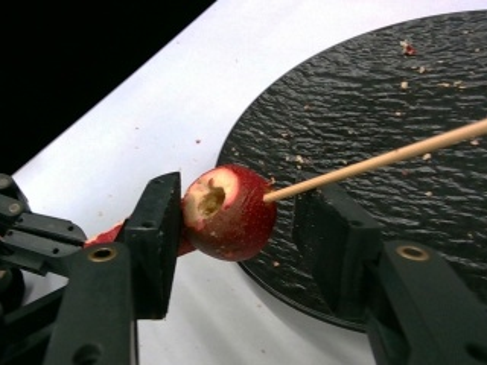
Is the red hollowed fruit at (230, 216) too wide for fingers limited to a 1 cm opening? Return a boolean.

True

Can you tell me if the red hollowed fruit at (230, 216) is right or left of the plate at (370, 96) in this shot?

left

Is the plate at (370, 96) closer to the camera or farther from it than the red hollowed fruit at (230, 216)?

farther

The plate at (370, 96) won't move. To reach it, does the red hollowed fruit at (230, 216) go up or down in the image?

up

